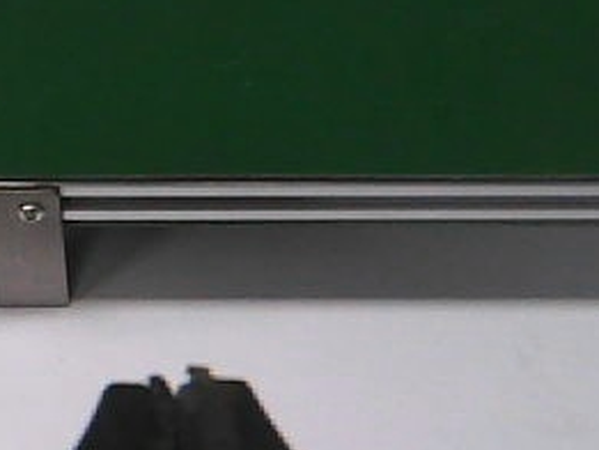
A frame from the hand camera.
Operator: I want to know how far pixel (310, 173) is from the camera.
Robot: approx. 0.325 m
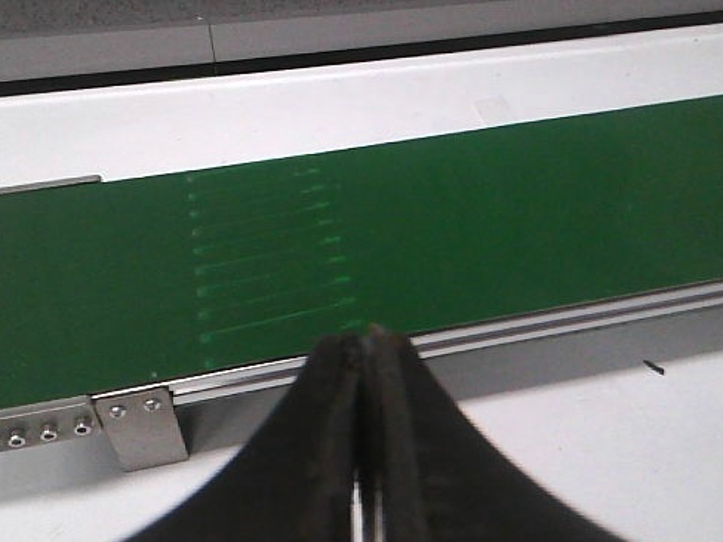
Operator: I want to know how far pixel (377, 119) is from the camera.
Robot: approx. 0.589 m
